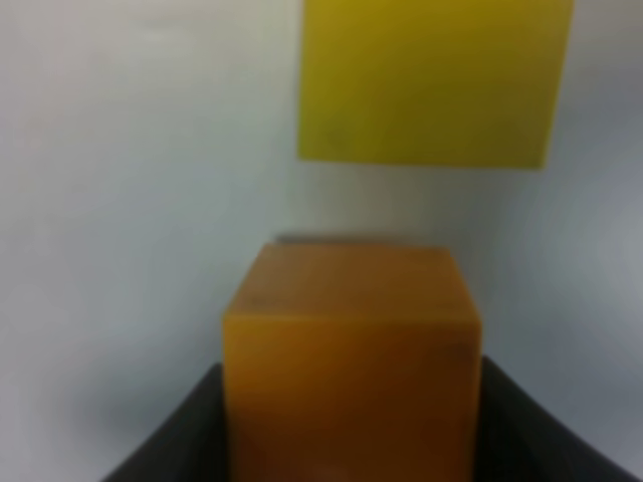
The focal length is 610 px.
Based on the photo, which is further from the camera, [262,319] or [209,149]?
[209,149]

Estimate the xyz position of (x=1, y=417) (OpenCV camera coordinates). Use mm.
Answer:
(-76, 41, 145)

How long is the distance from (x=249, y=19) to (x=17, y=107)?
1.99 inches

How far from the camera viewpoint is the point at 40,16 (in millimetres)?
121

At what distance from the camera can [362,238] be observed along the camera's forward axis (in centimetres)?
14.2

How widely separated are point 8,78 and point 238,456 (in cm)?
8.7

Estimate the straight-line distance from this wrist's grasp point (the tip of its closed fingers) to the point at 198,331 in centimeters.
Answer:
3.9

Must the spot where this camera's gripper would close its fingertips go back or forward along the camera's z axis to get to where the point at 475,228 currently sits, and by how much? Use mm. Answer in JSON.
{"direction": "forward", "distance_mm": 23}

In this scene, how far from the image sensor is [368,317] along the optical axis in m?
0.098

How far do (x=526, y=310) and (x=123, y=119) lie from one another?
0.103 meters

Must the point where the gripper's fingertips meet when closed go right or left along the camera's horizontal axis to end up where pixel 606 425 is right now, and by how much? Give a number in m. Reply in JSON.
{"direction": "right", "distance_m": 0.038}

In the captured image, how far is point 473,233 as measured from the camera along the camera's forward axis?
143 mm

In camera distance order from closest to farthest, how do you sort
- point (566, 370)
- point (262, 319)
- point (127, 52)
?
point (262, 319)
point (127, 52)
point (566, 370)

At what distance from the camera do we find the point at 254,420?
0.102 m

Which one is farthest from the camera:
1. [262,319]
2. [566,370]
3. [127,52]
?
[566,370]

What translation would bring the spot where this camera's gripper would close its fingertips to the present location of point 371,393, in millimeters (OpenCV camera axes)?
(5, -5, -21)

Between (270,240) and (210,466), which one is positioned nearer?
(210,466)

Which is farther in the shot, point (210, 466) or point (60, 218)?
point (60, 218)

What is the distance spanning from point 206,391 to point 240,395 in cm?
1.0

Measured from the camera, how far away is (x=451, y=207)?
0.462 ft

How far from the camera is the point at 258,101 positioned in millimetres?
129

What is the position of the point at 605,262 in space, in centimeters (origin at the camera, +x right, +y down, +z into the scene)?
(6.7, 0.5, 14.8)

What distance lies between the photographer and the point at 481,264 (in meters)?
0.146

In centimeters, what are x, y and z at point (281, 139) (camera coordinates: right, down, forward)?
(-0.9, -2.2, 13.2)

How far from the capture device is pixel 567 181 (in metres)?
0.141

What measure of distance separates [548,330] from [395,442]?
6.6 cm
